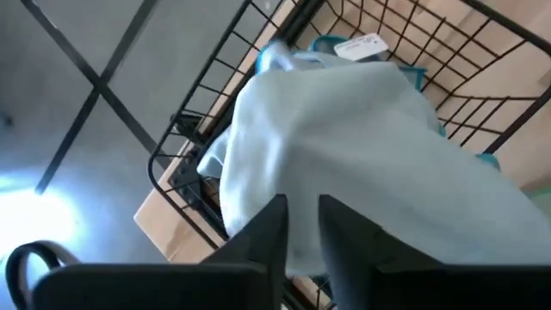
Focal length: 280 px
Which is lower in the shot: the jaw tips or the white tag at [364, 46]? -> In the shot, the jaw tips appear lower than the white tag at [364, 46].
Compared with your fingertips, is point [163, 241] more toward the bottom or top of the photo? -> Point [163, 241] is nearer the bottom of the photo than the fingertips.
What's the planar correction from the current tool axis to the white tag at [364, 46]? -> It needs 79 mm to the right and 65 mm up.
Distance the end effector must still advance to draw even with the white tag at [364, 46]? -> About 212 mm, forward only.
